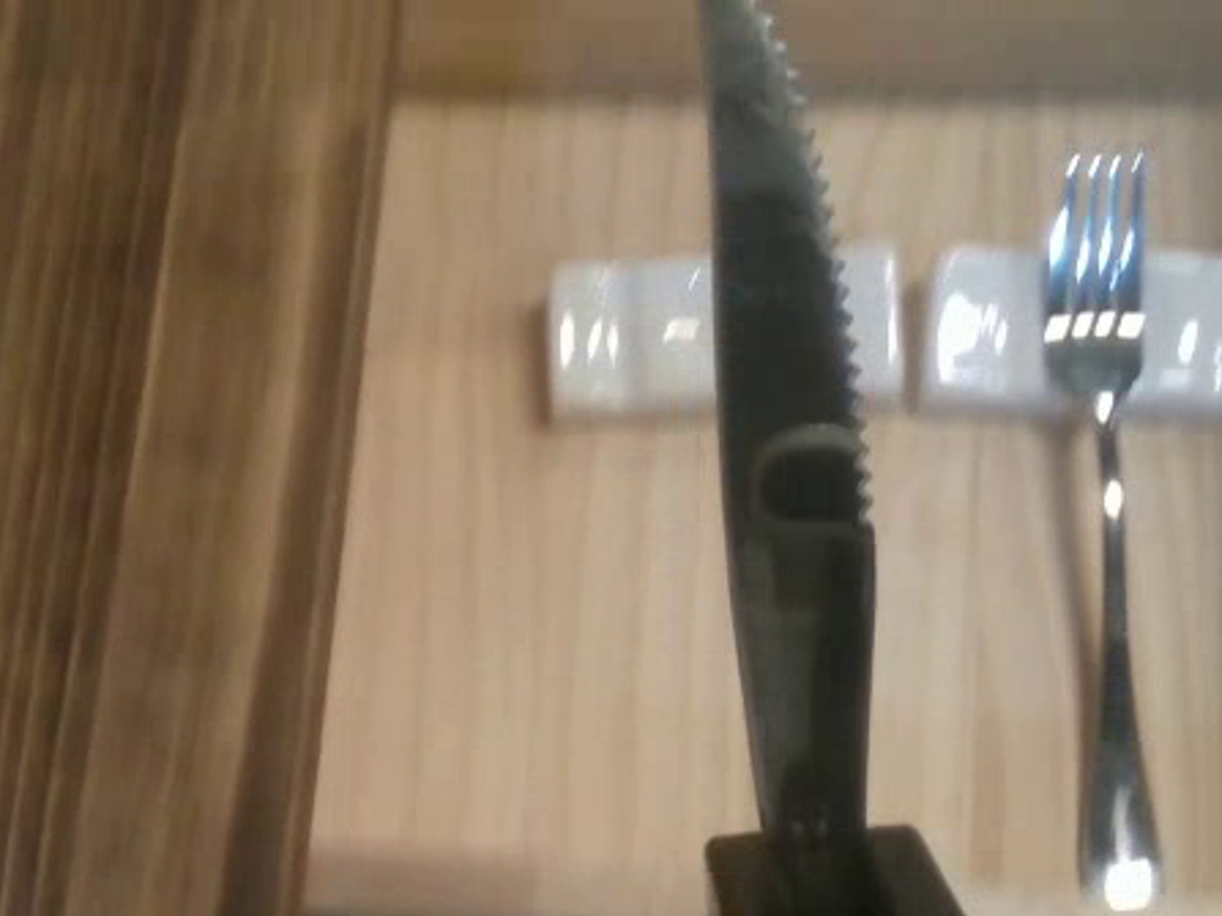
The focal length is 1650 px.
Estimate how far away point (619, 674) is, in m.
0.48
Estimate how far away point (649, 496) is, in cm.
49.6
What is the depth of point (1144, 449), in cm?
47.9
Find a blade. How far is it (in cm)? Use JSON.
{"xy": [783, 351], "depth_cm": 16.6}
